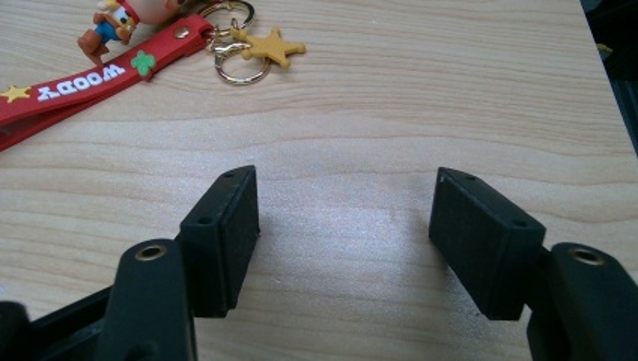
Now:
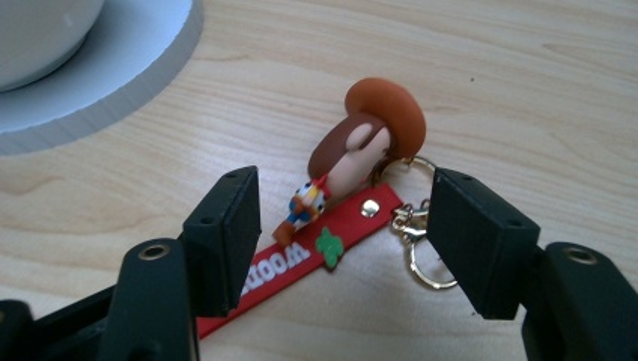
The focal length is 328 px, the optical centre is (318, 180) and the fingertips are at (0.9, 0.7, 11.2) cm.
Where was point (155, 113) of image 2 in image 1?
out of view
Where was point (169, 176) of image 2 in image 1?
out of view
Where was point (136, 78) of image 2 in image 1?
out of view
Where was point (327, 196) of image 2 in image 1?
[130, 12]
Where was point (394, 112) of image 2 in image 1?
out of view
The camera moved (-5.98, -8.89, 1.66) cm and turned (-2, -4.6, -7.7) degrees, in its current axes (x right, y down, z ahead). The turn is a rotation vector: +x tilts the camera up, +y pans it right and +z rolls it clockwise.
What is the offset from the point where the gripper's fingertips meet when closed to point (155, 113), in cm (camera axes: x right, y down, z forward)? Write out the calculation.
Same point in image 1: out of view, so can't triangulate
Depth by eye ≈ 16.1 cm
Right of the camera = (x - centre x) * depth / focal length = (155 - 318) * 16.1 / 328 = -8.0 cm
Down from the camera = (y - centre y) * depth / focal length = (113 - 180) * 16.1 / 328 = -3.3 cm
Offset = (right, down, depth) - fingertips = (-8.0, -3.3, 16.1) - (0.9, 0.7, 11.2) = (-8.9, -4.0, 4.9) cm
Between the fingers? no
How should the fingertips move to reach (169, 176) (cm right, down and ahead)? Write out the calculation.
Same point in image 1: out of view, so can't triangulate
Depth by eye ≈ 14.5 cm
Right of the camera = (x - centre x) * depth / focal length = (169 - 318) * 14.5 / 328 = -6.6 cm
Down from the camera = (y - centre y) * depth / focal length = (176 - 180) * 14.5 / 328 = -0.2 cm
Offset = (right, down, depth) - fingertips = (-6.6, -0.2, 14.5) - (0.9, 0.7, 11.2) = (-7.5, -0.9, 3.3) cm
Between the fingers? no
